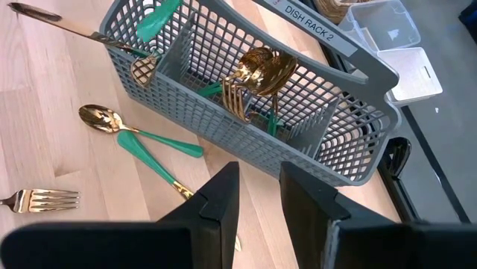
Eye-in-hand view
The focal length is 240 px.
(1) Side of the loose spoon @ x=100, y=117 with respect to the end effector: left or right?
Solution: left
(2) Quick check: fingertips to the loose spoon @ x=100, y=117, along the approach axis, how far, in cm? Just the number.
Solution: 21.6
